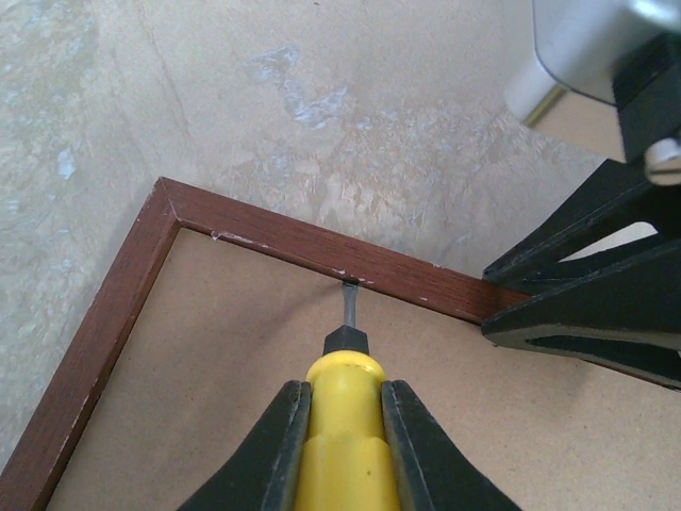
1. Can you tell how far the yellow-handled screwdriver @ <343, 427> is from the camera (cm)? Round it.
It's roughly 7 cm from the lens.
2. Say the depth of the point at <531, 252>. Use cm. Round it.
The depth is 14 cm.
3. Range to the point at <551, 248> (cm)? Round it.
That's 13 cm.
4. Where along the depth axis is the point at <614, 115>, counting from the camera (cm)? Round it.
That's 6 cm.
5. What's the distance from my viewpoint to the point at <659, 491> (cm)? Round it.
That's 15 cm.
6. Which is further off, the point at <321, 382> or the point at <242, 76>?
That would be the point at <242, 76>.
